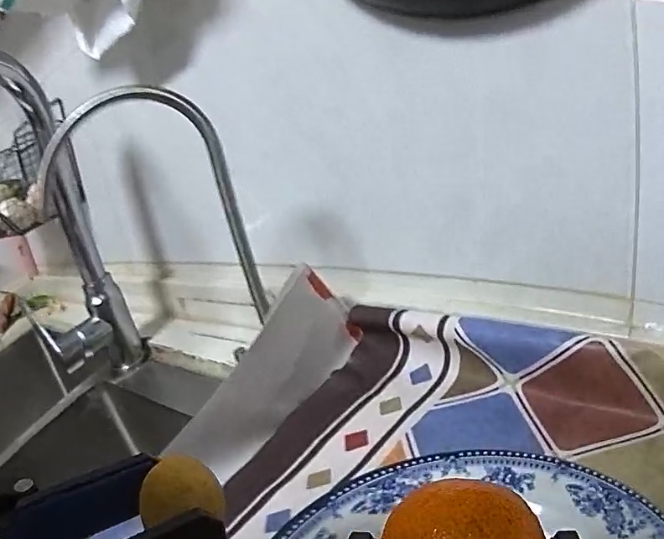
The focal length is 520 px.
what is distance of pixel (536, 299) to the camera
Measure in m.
0.318 m
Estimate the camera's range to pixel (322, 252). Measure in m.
0.430 m
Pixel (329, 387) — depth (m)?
0.365 m
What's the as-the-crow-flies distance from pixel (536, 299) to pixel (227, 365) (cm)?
27.6 cm
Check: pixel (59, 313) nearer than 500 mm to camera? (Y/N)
N
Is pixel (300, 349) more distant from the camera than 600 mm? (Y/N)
N
